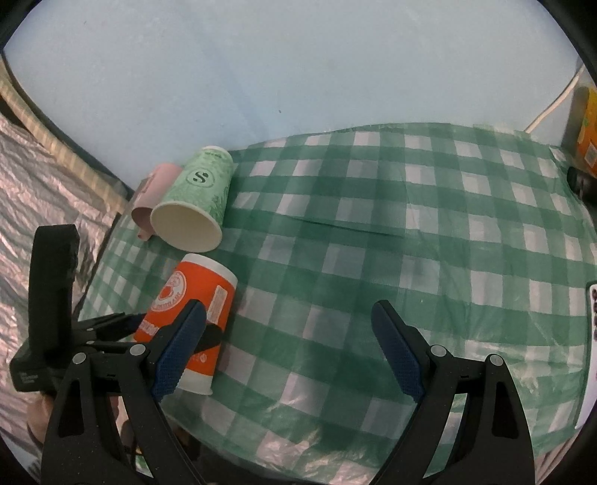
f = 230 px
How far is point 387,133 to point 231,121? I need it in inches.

Around 9.2 in, point to point.

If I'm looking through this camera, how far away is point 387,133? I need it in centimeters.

26.4 cm.

